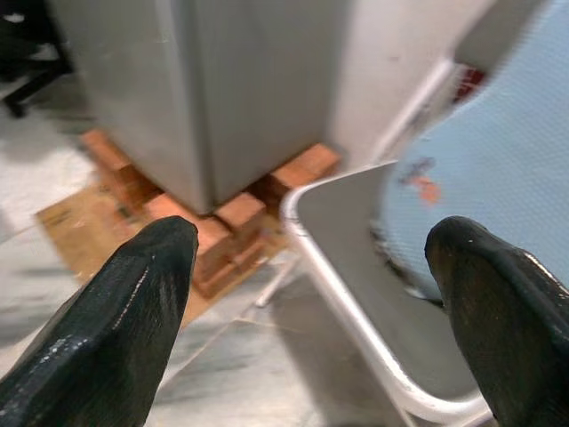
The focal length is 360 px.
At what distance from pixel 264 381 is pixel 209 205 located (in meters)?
0.404

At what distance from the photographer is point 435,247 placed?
3.89 inches

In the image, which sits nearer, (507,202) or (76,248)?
(507,202)

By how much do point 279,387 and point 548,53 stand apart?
73.9 centimetres

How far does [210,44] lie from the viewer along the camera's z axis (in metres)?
0.568

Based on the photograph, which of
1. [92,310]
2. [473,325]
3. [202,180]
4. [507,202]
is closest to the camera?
[92,310]

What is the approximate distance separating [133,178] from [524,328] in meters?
1.017

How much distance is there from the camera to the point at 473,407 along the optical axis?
38.8cm

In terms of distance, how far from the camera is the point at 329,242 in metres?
0.518

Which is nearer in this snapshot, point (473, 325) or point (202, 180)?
point (473, 325)

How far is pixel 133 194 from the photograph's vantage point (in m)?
1.006

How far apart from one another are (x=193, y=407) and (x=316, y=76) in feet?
2.528

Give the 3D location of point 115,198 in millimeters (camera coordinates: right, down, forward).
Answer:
(-511, -31, 1109)

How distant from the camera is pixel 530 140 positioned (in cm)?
39.7

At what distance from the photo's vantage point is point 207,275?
84.3 cm

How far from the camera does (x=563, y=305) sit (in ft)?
0.200

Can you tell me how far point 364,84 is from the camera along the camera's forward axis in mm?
869

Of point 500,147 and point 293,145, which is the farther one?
point 293,145

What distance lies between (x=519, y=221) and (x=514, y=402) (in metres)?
0.388

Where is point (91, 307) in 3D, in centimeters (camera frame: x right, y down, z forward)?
(-3.2, 1.6, 6.0)

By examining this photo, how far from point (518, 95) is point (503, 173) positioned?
9.3cm

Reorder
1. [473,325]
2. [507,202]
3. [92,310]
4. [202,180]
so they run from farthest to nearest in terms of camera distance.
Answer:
[202,180] → [507,202] → [473,325] → [92,310]

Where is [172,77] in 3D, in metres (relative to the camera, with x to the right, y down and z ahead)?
(-0.172, -0.206, 0.567)
